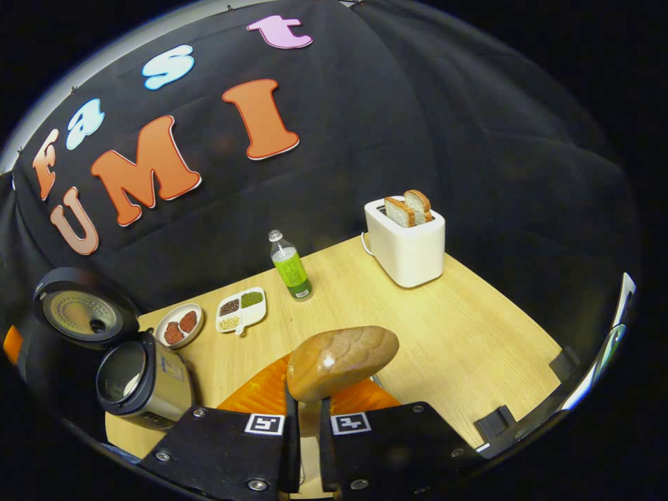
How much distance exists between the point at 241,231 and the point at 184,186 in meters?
0.255

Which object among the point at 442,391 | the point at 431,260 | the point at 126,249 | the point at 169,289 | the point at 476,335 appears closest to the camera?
the point at 442,391

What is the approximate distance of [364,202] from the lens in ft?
2.550

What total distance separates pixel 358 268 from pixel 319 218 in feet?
0.830

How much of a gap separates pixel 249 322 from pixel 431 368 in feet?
1.411

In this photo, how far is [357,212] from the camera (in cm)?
78.9

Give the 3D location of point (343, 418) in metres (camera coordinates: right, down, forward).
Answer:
(0.007, 0.076, 0.065)

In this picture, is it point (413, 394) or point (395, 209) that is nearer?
point (413, 394)

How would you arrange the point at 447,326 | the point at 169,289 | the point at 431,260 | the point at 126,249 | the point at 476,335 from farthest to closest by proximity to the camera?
the point at 169,289 → the point at 126,249 → the point at 431,260 → the point at 447,326 → the point at 476,335

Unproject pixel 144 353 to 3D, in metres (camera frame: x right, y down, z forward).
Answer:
(-0.331, 0.212, 0.249)

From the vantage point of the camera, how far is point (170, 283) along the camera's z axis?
68.1 centimetres

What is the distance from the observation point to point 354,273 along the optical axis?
1.967 feet

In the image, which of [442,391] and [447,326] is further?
[447,326]

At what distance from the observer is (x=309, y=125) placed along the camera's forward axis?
584mm

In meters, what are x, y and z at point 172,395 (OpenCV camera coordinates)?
(-0.268, 0.289, 0.230)

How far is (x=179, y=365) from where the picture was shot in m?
0.326

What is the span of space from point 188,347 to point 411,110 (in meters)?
1.143

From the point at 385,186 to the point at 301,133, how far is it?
362 mm

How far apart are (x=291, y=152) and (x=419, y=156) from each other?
1.557ft

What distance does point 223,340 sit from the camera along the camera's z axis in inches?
18.75

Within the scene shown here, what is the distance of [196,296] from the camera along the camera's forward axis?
0.745 meters

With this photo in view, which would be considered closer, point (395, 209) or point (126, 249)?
point (395, 209)

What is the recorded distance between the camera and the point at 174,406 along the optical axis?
21.3 cm
